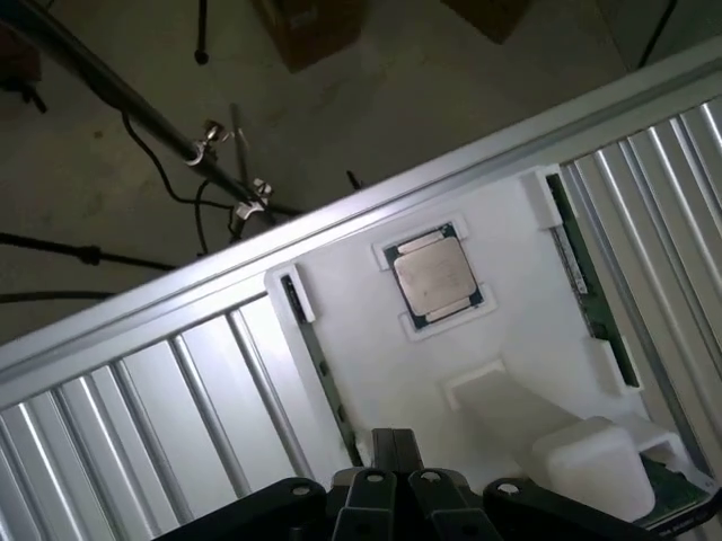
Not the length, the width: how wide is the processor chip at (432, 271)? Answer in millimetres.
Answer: Roughly 43 mm
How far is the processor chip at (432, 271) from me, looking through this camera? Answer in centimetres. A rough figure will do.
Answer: Roughly 27 cm
